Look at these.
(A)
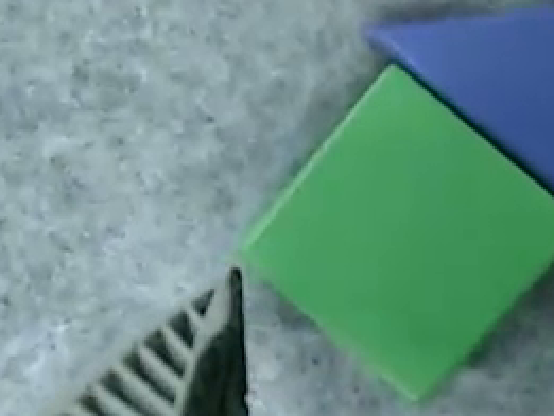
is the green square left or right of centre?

right

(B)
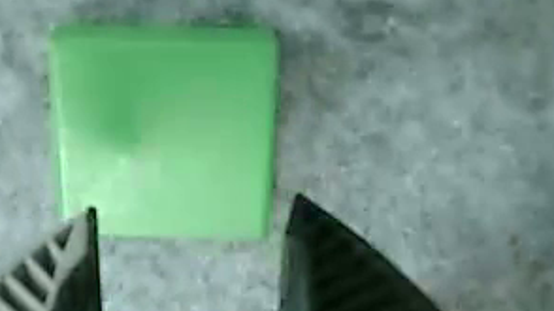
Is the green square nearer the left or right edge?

left

